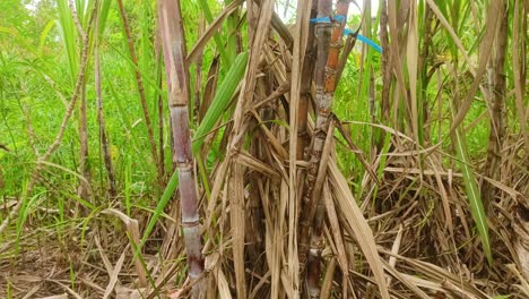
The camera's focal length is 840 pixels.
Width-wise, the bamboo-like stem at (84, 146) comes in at 2cm.
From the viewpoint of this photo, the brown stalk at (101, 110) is 239cm away.
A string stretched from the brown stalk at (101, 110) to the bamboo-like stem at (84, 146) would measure 12cm.
